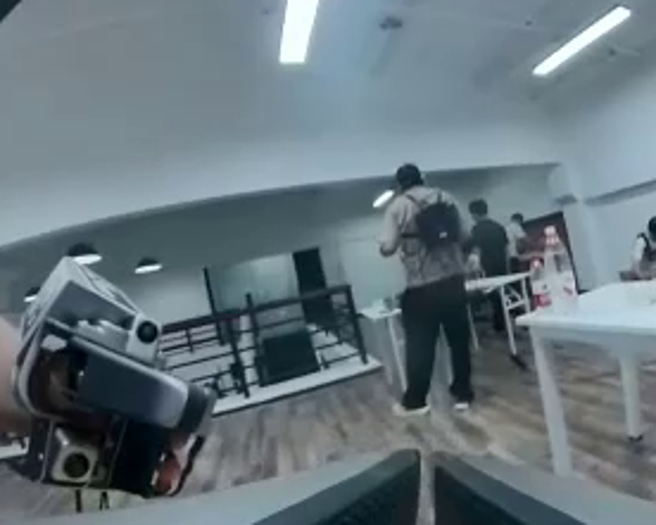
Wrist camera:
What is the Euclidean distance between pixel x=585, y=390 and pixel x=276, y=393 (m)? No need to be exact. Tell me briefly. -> A string stretched from pixel x=585, y=390 to pixel x=276, y=393 would measure 3.3 m.
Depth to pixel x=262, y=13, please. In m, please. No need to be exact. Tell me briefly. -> The distance from the camera to pixel x=262, y=13 is 3.6 m.
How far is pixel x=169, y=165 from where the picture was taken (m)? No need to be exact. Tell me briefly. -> The distance from the camera to pixel x=169, y=165 is 4.2 m.
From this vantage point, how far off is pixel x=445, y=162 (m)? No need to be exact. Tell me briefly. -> Seen from the camera, pixel x=445, y=162 lies at a depth of 4.7 m.
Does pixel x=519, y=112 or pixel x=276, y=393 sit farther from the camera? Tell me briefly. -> Between pixel x=519, y=112 and pixel x=276, y=393, the more distant from the lens is pixel x=519, y=112.
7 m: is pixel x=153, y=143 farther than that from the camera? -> no
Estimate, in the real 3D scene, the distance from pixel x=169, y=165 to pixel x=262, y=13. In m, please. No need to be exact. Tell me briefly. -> The Euclidean distance from pixel x=169, y=165 to pixel x=262, y=13 measures 2.0 m.
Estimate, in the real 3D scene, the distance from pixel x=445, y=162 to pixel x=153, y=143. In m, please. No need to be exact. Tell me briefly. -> Between pixel x=445, y=162 and pixel x=153, y=143, the distance is 3.7 m.
